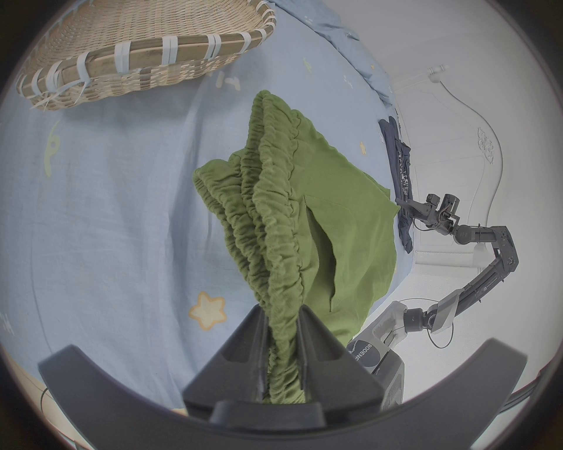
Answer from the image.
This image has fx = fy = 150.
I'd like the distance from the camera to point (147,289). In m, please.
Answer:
Roughly 0.089 meters.
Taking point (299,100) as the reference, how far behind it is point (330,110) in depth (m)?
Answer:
Roughly 0.051 meters farther from the camera.
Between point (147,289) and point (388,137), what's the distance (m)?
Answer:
roughly 0.753 meters
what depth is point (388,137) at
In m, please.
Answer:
Approximately 0.463 meters.
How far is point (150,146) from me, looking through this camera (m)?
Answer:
Around 0.090 meters.
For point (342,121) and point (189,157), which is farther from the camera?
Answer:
Point (342,121) lies farther out.
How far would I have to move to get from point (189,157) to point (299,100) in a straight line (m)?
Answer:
It's about 0.189 meters.
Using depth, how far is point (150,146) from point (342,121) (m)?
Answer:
Around 0.333 meters.
